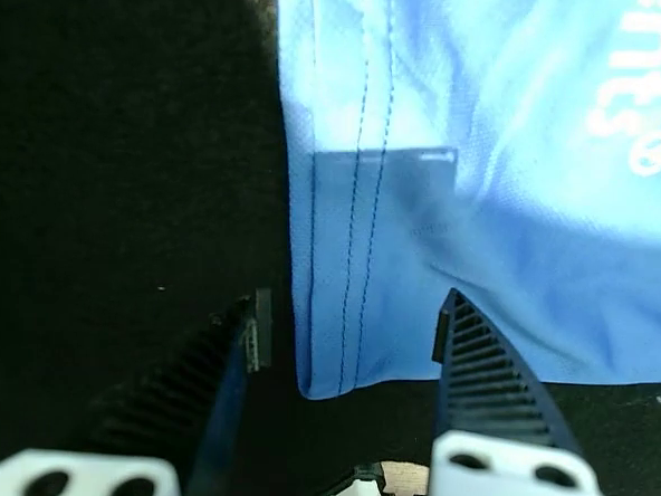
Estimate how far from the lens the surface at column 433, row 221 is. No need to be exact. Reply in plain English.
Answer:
15 cm.
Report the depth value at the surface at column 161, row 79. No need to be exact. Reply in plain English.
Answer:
It's 12 cm away.
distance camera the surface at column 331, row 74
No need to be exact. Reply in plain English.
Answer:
12 cm.
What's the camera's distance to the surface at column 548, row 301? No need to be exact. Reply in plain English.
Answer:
About 16 cm from the camera.
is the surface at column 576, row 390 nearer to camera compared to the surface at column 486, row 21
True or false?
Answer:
False
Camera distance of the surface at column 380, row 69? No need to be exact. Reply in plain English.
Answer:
It's roughly 12 cm from the lens.
